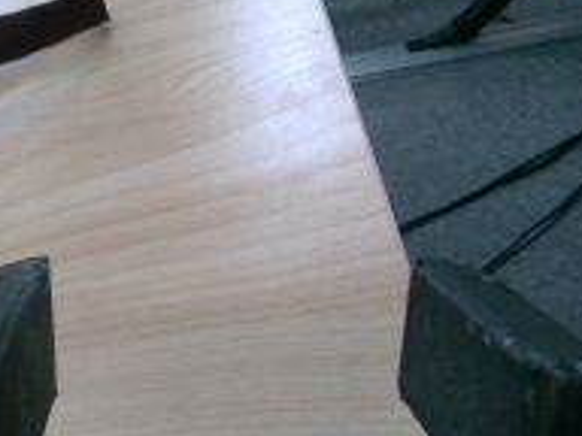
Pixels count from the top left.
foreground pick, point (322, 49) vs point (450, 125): point (322, 49)
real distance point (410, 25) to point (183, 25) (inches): 53.1
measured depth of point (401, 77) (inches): 55.2
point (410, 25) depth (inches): 59.9
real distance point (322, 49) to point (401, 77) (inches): 47.8
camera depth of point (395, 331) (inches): 5.7
